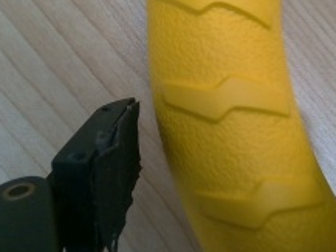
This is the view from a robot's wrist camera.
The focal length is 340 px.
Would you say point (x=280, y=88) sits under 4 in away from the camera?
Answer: Yes
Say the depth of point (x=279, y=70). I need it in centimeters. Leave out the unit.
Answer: 8.1
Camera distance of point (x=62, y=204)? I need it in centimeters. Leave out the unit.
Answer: 7.1
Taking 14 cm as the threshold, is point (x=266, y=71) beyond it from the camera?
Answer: No
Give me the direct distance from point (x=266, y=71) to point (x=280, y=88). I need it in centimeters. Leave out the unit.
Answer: 0.6
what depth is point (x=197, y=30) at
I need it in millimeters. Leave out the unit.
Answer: 80
